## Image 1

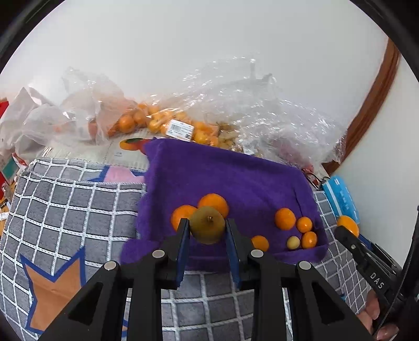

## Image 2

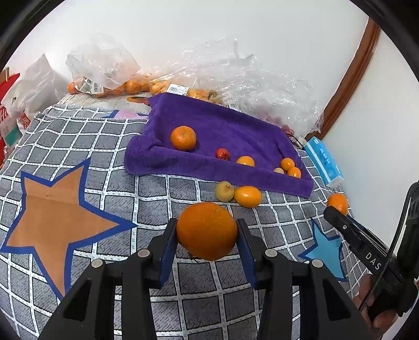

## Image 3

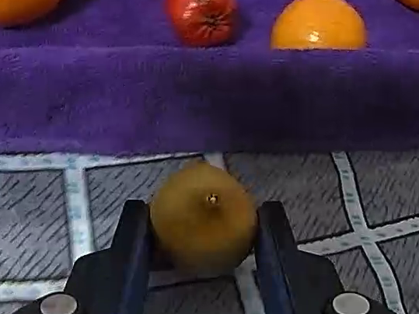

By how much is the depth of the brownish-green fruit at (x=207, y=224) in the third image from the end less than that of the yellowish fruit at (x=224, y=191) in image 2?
10.3 centimeters

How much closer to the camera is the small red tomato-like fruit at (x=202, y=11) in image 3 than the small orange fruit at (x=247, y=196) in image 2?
6.3 centimeters

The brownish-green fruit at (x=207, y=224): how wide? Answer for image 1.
approximately 2.6 centimeters

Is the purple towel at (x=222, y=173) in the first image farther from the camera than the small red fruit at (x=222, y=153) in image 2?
yep

